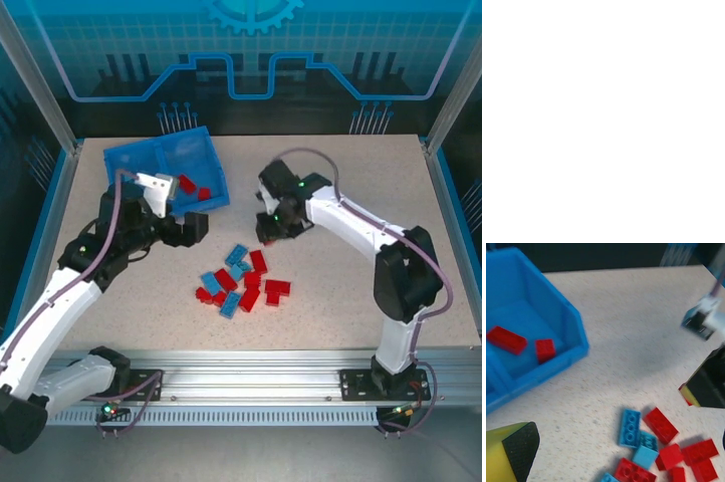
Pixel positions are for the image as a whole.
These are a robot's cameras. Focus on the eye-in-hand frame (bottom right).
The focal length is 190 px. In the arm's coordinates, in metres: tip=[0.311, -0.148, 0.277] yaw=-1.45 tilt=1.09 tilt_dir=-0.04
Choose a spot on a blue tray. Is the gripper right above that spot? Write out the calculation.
Blue tray: pixel (576, 327)
Going straight down, the gripper lands at: (583, 474)
Error right in the image ≈ -0.050 m
Error up in the image ≈ 0.219 m
Image right, in the arm's axes = (cos(yaw), sin(yaw)) = (cos(-1.45), sin(-1.45)) = (0.121, -0.993)
Image up, in the arm's axes = (-sin(yaw), cos(yaw)) = (0.993, 0.121)
Move = error right × image right + error up × image up = -0.050 × (0.121, -0.993) + 0.219 × (0.993, 0.121) = (0.211, 0.076) m
New position = tip + move = (0.311, -0.148) + (0.211, 0.076) = (0.522, -0.072) m
Distance to move = √(0.211² + 0.076²) = 0.224 m
Lined up (within 0.02 m)? 0.224 ≥ 0.02, so no
